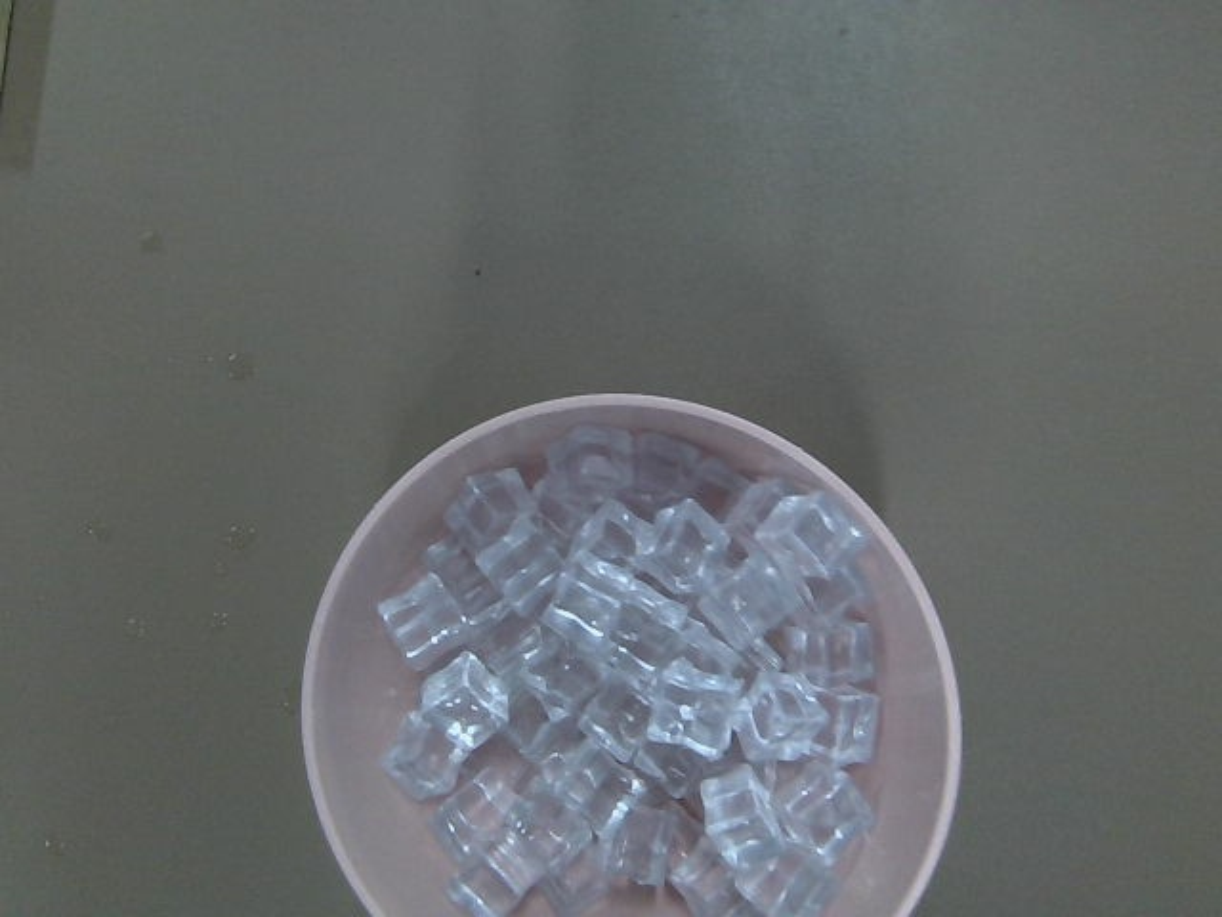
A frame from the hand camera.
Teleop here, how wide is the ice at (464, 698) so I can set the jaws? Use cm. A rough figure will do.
Something like 3 centimeters.
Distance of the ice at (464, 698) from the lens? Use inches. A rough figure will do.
12 inches or so.
